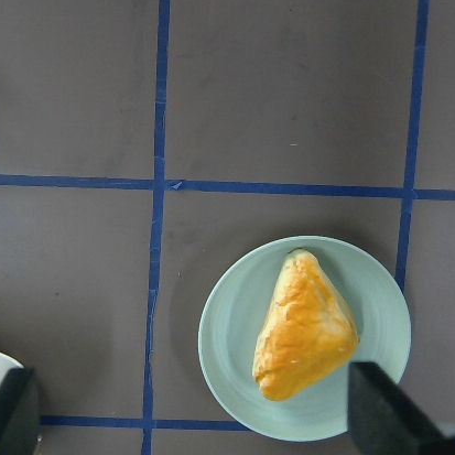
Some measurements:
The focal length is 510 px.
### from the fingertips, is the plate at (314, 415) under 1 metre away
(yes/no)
yes

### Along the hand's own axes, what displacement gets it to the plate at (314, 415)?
14.6 cm to the right, then 19.2 cm down, then 32.0 cm forward

